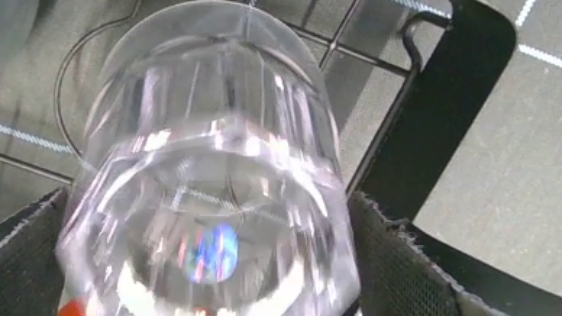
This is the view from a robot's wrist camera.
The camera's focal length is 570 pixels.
left or right to line up w/ the rack at (451, 76)?
From what I can see, right.

How far is the rack at (451, 76) from me, looking through this camera in millimeters?
Around 177 mm.

